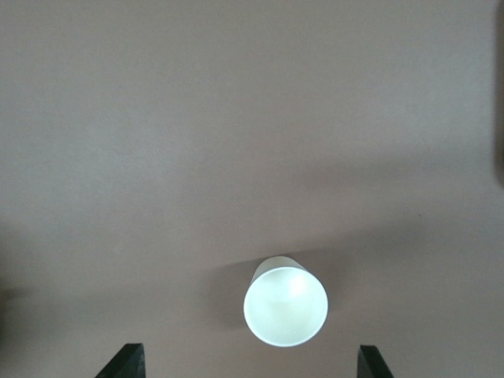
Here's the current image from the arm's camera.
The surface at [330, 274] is 0.0 centimetres above the work surface.
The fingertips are 24.5 centimetres off the work surface.
